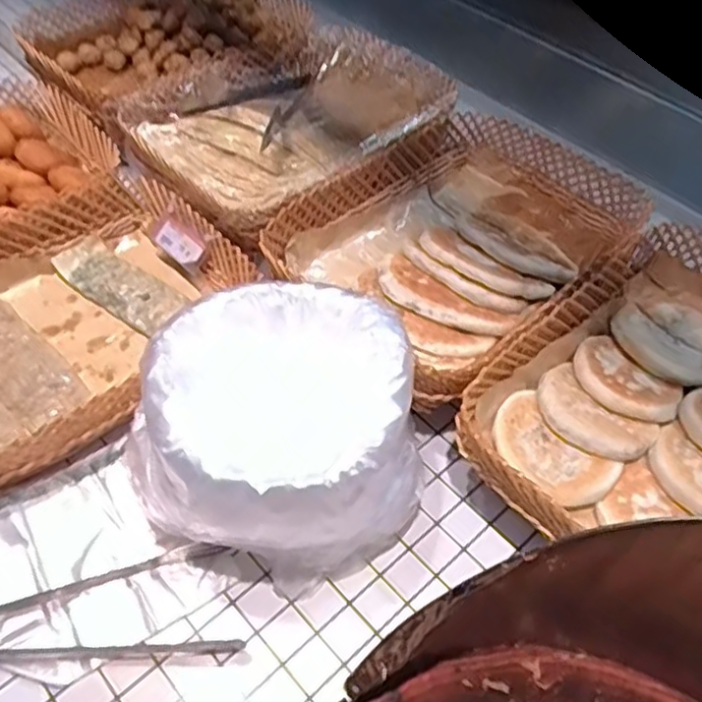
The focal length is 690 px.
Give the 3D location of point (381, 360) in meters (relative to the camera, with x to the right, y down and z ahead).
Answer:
(0.025, 0.008, 0.556)

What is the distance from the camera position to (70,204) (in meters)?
0.770

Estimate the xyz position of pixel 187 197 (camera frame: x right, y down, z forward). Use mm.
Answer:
(-179, -169, 757)

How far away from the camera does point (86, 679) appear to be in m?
0.583

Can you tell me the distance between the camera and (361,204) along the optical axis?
80.8 cm

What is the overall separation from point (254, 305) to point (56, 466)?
0.261 metres

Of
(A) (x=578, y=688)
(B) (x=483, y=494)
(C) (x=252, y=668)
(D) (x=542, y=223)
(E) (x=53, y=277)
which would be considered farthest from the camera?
(D) (x=542, y=223)

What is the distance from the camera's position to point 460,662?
543 millimetres

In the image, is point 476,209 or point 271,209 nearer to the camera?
point 271,209

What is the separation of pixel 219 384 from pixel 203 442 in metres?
0.054

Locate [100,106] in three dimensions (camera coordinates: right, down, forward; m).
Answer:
(-0.287, -0.281, 0.793)

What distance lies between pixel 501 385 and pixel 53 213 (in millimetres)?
517

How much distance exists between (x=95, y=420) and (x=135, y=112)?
1.130 feet

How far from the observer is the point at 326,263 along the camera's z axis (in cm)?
77.5

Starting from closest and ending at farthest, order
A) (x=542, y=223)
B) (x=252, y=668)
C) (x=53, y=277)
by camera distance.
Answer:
(x=252, y=668)
(x=53, y=277)
(x=542, y=223)

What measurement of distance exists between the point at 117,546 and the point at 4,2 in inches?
28.34

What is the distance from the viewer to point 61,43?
828 millimetres

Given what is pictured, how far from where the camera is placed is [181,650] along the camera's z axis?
1.962ft

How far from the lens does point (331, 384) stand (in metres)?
0.560

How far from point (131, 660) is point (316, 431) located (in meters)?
0.269

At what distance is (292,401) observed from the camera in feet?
1.811

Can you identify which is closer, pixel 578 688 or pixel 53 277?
pixel 578 688
